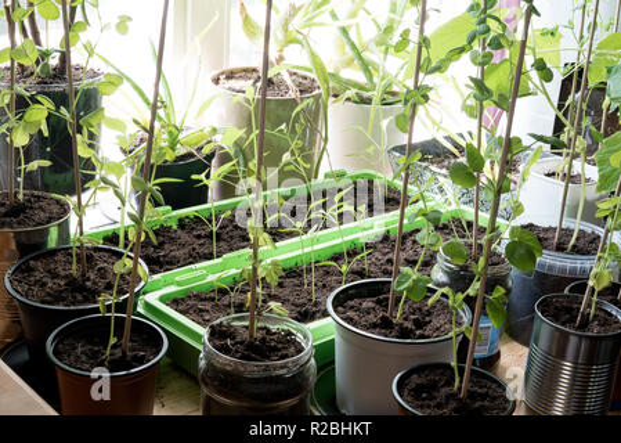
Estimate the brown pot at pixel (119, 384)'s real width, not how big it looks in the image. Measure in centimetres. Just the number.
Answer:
9.2
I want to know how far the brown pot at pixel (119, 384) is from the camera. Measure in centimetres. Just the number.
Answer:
93.1
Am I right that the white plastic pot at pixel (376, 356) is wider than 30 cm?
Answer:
No
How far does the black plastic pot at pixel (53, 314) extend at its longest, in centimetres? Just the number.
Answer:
12.2
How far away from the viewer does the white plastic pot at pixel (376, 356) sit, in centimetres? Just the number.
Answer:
99.7
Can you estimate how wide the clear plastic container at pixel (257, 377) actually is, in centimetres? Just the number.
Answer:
9.6
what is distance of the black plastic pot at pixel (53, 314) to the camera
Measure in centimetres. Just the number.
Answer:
101.8
